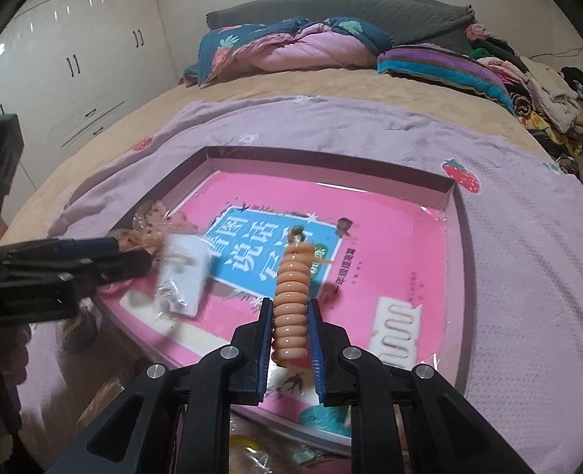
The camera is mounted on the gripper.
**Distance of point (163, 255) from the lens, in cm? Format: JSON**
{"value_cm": 17.8}

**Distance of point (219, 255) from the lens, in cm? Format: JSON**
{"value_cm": 19.9}

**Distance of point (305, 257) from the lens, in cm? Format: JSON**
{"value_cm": 12.2}

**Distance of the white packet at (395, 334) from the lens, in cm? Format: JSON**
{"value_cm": 10.5}

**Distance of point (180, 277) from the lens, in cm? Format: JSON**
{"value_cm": 16.9}

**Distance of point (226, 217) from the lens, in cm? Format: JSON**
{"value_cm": 23.7}

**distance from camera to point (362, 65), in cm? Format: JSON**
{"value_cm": 89.0}

